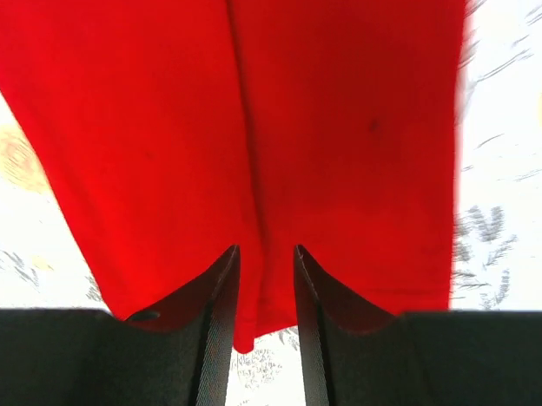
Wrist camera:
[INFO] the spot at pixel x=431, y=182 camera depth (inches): 6
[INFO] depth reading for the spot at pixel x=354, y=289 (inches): 8
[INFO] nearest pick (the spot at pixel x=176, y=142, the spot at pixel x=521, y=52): spot at pixel x=521, y=52
